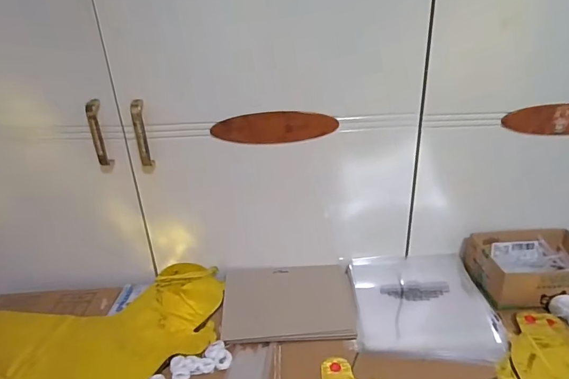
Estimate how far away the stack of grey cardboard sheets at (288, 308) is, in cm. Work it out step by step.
Edge pixels: (222, 307), (354, 301)
True size: about 21.6 cm
Size in the image = sqrt((354 - 222)^2 + (307 - 301)^2) = 132 px
Focal length: about 410 px
Depth = focal length * true size / size in the image = 410 * 21.6 / 132 = 67.1 cm
